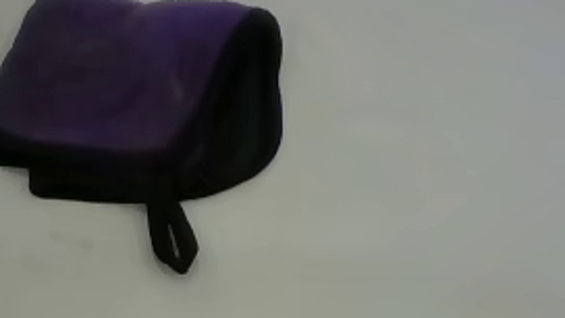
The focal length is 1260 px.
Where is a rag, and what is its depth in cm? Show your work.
Position in the image: (125, 98)
Opposite edges: (18, 30), (264, 165)
Apparent span = √((264 - 18)² + (165 - 30)²) = 281 px
Actual span ≈ 13.6 cm
Distance = focal length × actual span / apparent span = 1260 × 13.6 / 281 = 61.0 cm
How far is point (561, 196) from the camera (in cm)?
56.2
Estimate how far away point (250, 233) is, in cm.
55.5
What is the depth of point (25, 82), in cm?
58.7
